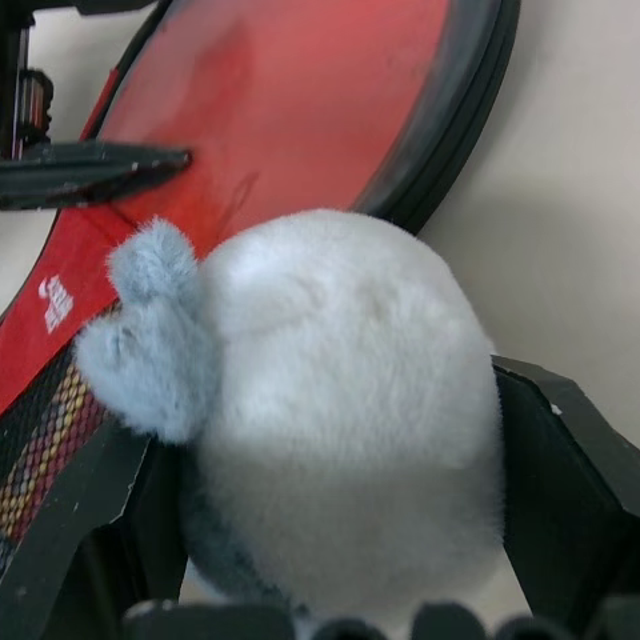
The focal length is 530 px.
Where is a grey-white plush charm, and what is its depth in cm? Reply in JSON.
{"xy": [314, 360], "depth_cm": 7.2}
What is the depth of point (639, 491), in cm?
6.1
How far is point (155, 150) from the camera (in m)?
0.173
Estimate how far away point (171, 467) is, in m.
0.073
